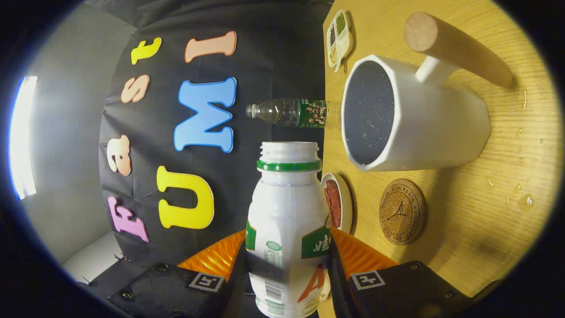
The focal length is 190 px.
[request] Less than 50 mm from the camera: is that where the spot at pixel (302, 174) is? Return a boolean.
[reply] false
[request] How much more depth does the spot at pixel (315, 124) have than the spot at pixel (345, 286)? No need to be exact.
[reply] about 306 mm
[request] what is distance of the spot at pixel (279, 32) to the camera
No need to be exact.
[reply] about 635 mm
